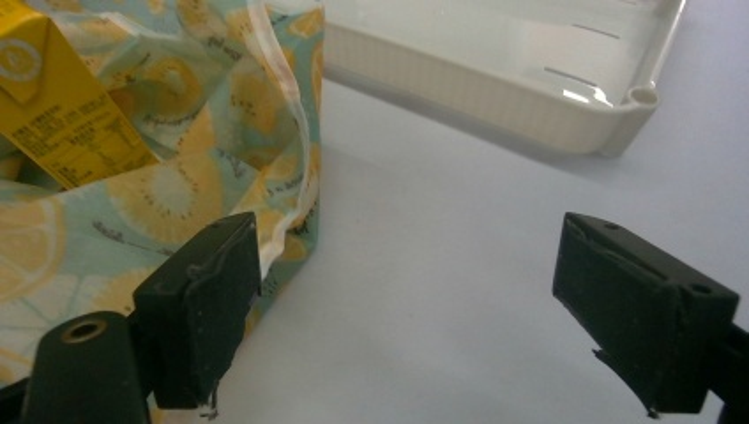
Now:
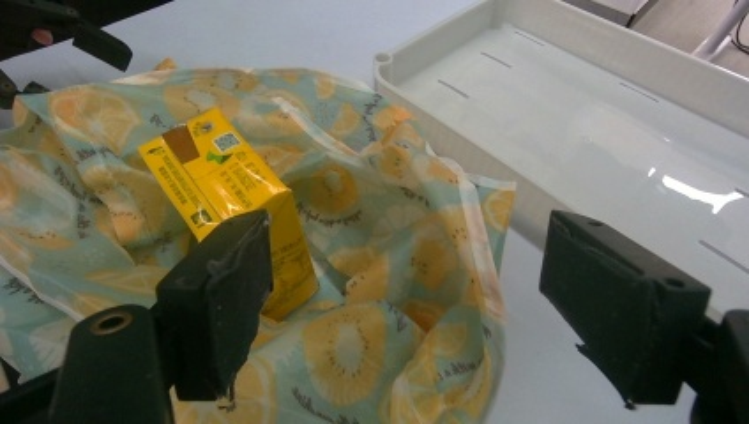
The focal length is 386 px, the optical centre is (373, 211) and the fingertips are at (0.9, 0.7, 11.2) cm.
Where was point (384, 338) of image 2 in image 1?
[218, 183]
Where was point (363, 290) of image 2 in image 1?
[190, 143]
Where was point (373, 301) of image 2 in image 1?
[203, 150]
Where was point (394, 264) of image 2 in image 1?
[215, 107]
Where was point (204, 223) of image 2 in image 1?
out of view
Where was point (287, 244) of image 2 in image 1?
[86, 102]
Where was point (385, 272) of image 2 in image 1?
[208, 118]
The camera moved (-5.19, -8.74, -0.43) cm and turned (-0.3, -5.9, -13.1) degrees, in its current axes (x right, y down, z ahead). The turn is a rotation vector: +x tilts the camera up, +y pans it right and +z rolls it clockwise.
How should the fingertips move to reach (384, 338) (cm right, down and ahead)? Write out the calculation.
Same point in image 1: (218, 183)
Lens distortion: small
Corrected for the turn = (218, 183) rotated by (0.3, 5.9, 13.1) degrees = (272, 153)
Shift in y = 153 - 338 = -185 px
Pixels from centre = 153 - 211 = -58 px
Depth = (focal length * move down - pixels from centre * move ahead) / shift = (386 * (-8.74) - (-58) * (-0.43)) / (-185) = (-3373.64 - 24.94) / (-185) = -3398.58 / (-185) = 18.4 cm
Right of the camera = (x - centre x) * depth / focal length = (384 - 373) * 18.4 / 386 = 0.5 cm
Down from the camera = (y - centre y) * depth / focal length = (338 - 211) * 18.4 / 386 = 6.1 cm
Offset = (right, down, depth) - fingertips = (0.5, 6.1, 18.4) - (0.9, 0.7, 11.2) = (-0.4, 5.4, 7.2) cm
Between the fingers? no
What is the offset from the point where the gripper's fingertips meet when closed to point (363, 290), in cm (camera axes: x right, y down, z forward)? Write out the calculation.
Same point in image 1: (190, 143)
Lens distortion: small
Corrected for the turn = (190, 143) rotated by (0.3, 5.9, 13.1) degrees = (255, 110)
Shift in y = 110 - 290 = -180 px
Pixels from centre = 110 - 211 = -101 px
Depth = (focal length * move down - pixels from centre * move ahead) / shift = (386 * (-8.74) - (-101) * (-0.43)) / (-180) = (-3373.64 - 43.43) / (-180) = -3417.07 / (-180) = 19.0 cm
Right of the camera = (x - centre x) * depth / focal length = (363 - 373) * 19.0 / 386 = -0.5 cm
Down from the camera = (y - centre y) * depth / focal length = (290 - 211) * 19.0 / 386 = 3.9 cm
Offset = (right, down, depth) - fingertips = (-0.5, 3.9, 19.0) - (0.9, 0.7, 11.2) = (-1.4, 3.2, 7.8) cm
Between the fingers? no
